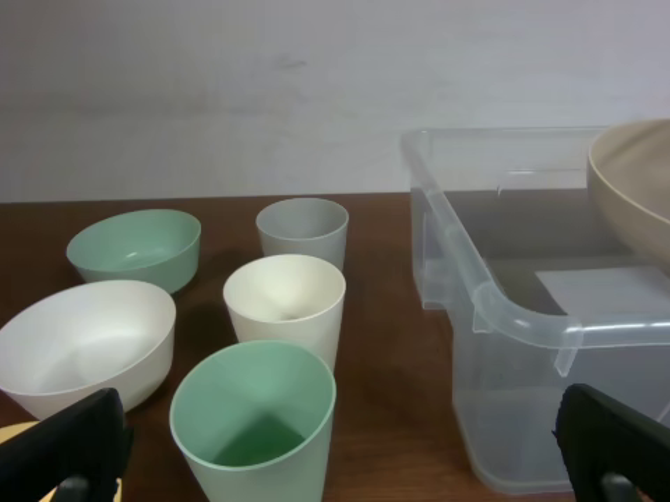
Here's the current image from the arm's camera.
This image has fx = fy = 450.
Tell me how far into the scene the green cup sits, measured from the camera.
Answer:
26.6 cm
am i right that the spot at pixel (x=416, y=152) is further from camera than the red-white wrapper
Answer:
not in this picture
